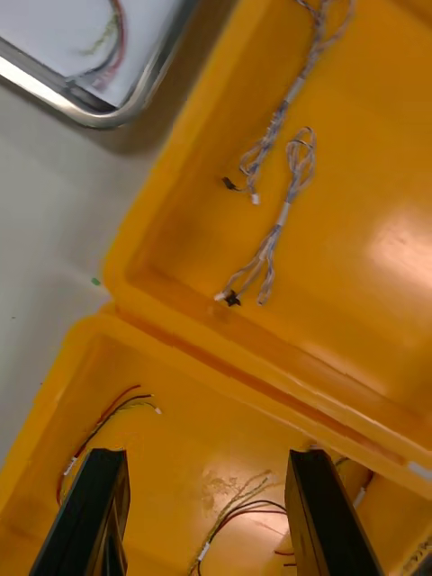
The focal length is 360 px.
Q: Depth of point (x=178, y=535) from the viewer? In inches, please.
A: Roughly 14.4in.
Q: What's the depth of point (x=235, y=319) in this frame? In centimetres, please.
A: Roughly 30.5cm.
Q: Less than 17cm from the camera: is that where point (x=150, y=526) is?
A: No.
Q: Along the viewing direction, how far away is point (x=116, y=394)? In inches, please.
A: Roughly 13.0in.
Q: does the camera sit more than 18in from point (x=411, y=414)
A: No.
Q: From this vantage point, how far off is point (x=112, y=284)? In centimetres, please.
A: Roughly 24.1cm.
